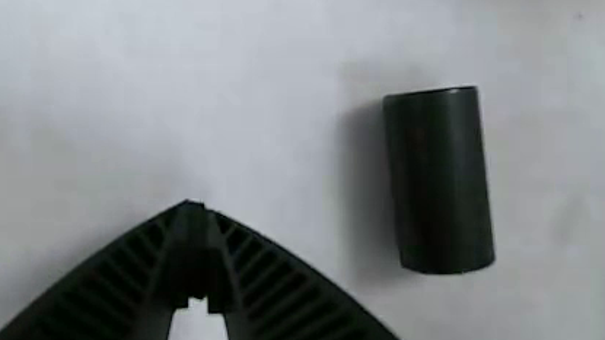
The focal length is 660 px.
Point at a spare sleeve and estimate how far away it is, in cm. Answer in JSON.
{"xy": [439, 181], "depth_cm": 12.5}
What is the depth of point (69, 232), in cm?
13.3
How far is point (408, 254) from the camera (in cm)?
12.9
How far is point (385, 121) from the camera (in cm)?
13.1
